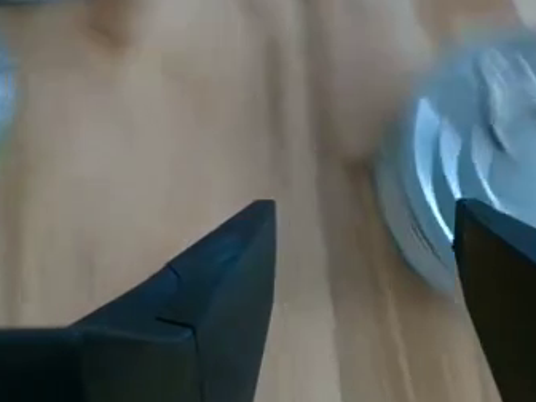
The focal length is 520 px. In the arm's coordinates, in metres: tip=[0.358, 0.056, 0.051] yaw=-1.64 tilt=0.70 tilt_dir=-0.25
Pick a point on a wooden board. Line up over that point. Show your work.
Wooden board: at (216, 75)
Going straight down, the gripper lands at: (330, 250)
Offset right in the picture ≈ -0.040 m
Offset up in the picture ≈ 0.056 m
Picture right, in the arm's axes = (cos(yaw), sin(yaw)) = (cos(-1.64), sin(-1.64)) = (-0.069, -0.998)
Picture up, in the arm's axes = (-sin(yaw), cos(yaw)) = (0.998, -0.069)
Move = offset right * picture right + offset up * picture up = -0.040 * (-0.069, -0.998) + 0.056 * (0.998, -0.069) = (0.059, 0.036) m
Goal = tip + move = (0.358, 0.056) + (0.059, 0.036) = (0.417, 0.092) m
Distance to move = sqrt(0.059^2 + 0.036^2) = 0.069 m
Lined up to begin with (within 0.02 m)? 0.069 >= 0.02, so no
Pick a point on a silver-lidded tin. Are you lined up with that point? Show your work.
Silver-lidded tin: at (525, 133)
Going straight down, the gripper lands at: (330, 250)
Offset right in the picture ≈ 0.054 m
Offset up in the picture ≈ 0.032 m
Picture right, in the arm's axes = (cos(yaw), sin(yaw)) = (cos(-1.64), sin(-1.64)) = (-0.069, -0.998)
Picture up, in the arm's axes = (-sin(yaw), cos(yaw)) = (0.998, -0.069)
Move = offset right * picture right + offset up * picture up = 0.054 * (-0.069, -0.998) + 0.032 * (0.998, -0.069) = (0.028, -0.056) m
Goal = tip + move = (0.358, 0.056) + (0.028, -0.056) = (0.386, 0.000) m
Distance to move = sqrt(0.028^2 + (-0.056)^2) = 0.063 m
Lined up (within 0.02 m)? 0.063 >= 0.02, so no
